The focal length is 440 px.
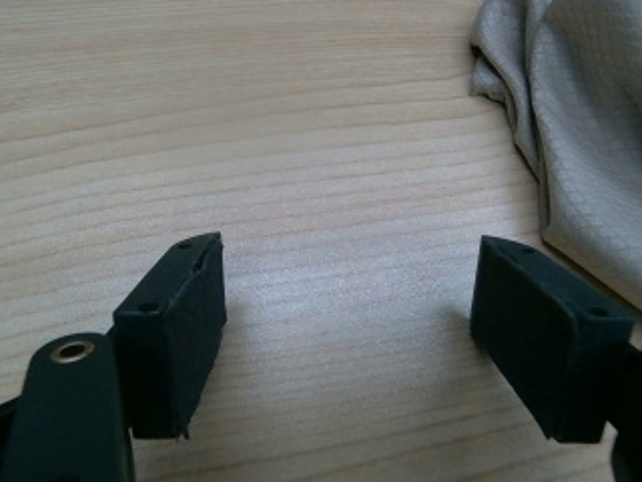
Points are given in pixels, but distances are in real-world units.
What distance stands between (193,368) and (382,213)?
70 millimetres

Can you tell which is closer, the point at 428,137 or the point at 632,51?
the point at 632,51

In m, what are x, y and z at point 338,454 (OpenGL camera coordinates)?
(0.004, -0.045, -0.092)

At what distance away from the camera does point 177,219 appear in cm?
12.0

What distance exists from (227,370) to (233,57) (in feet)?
0.366

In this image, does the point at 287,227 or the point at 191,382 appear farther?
the point at 287,227

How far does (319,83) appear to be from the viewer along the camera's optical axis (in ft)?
0.491

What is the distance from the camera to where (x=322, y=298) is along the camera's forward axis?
0.110 m

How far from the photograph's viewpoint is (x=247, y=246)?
0.117m

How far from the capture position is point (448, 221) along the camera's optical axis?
0.122 metres

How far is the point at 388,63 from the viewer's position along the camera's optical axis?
156mm

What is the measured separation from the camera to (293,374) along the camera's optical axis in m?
0.100

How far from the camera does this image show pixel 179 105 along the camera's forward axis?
14.3 centimetres

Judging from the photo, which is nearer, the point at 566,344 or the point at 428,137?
the point at 566,344

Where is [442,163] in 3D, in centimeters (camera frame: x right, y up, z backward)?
(3.7, 2.3, -13.3)

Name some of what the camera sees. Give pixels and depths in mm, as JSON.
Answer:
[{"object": "cloth", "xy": [622, 129], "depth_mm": 120}]

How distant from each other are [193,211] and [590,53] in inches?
4.66
